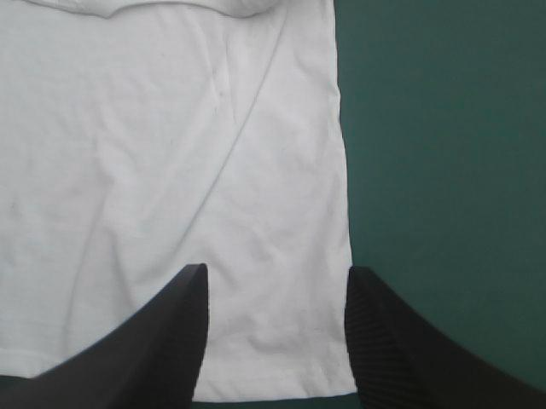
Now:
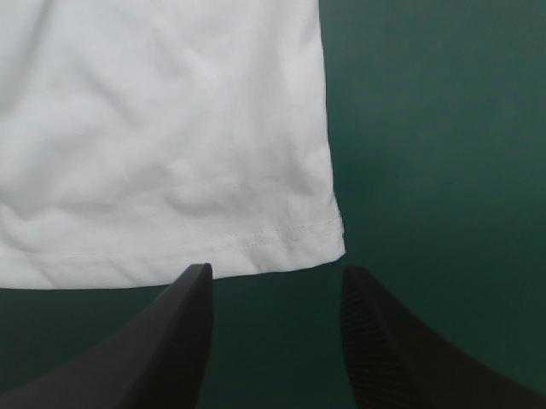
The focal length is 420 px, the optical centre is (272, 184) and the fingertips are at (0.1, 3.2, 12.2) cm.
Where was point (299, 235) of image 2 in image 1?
[336, 370]
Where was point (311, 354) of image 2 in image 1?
out of view
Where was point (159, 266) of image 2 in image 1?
[241, 387]
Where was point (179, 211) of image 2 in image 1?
[257, 349]
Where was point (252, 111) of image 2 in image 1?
[308, 285]
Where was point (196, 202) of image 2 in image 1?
[269, 342]
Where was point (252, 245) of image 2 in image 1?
[304, 376]
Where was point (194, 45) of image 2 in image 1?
[275, 243]
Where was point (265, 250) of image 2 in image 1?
[313, 380]
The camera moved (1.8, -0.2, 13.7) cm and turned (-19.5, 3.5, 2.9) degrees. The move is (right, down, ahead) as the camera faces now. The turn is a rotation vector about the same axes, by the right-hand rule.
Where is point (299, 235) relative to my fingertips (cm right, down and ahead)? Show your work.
In image 1: (336, 370)
Lens distortion: small, but there's too little parallax to triangulate reliably
Estimated depth ≈ 21.6 cm
Right of the camera = (x - centre x) × depth / focal length = (299 - 272) × 21.6 / 420 = 1.4 cm
Down from the camera = (y - centre y) × depth / focal length = (235 - 184) × 21.6 / 420 = 2.6 cm
From the fingertips = (right, down, depth) - fingertips = (1.4, 2.6, 21.6) - (0.1, 3.2, 12.2) = (1.3, -0.6, 9.4) cm
If I closed now, would that point be between the fingertips? no
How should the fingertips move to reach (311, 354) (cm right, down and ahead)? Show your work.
In image 1: out of view, so can't triangulate
Estimated depth ≈ 22.9 cm
Right of the camera = (x - centre x) × depth / focal length = (311 - 272) × 22.9 / 420 = 2.1 cm
Down from the camera = (y - centre y) × depth / focal length = (354 - 184) × 22.9 / 420 = 9.3 cm
From the fingertips = (right, down, depth) - fingertips = (2.1, 9.3, 22.9) - (0.1, 3.2, 12.2) = (2.0, 6.1, 10.7) cm
If I closed now, would that point be between the fingertips? no
